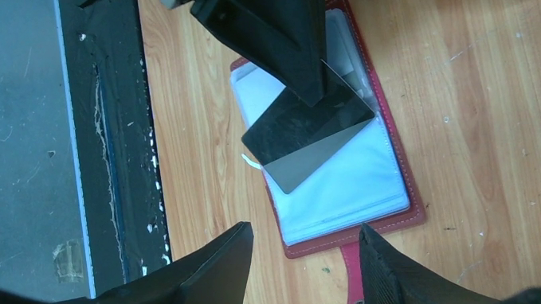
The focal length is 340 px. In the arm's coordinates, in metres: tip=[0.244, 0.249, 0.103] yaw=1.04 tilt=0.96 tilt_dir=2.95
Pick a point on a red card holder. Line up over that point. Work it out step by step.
Red card holder: pixel (343, 239)
Where the gripper would land: (359, 218)
Gap right in the picture: about -0.013 m
Gap up in the picture: about -0.015 m
Picture right, in the arm's axes = (cos(yaw), sin(yaw)) = (cos(1.04), sin(1.04)) = (0.506, 0.862)
Picture up, in the arm's axes = (-sin(yaw), cos(yaw)) = (-0.862, 0.506)
Move = gap right * picture right + gap up * picture up = -0.013 * (0.506, 0.862) + (-0.015) * (-0.862, 0.506) = (0.006, -0.019) m
Goal = tip + move = (0.244, 0.249) + (0.006, -0.019) = (0.250, 0.230) m
Length of the move = sqrt(0.006^2 + (-0.019)^2) = 0.01992 m
Lined up to begin with (within 0.02 m)? 0.01992 < 0.02, so yes
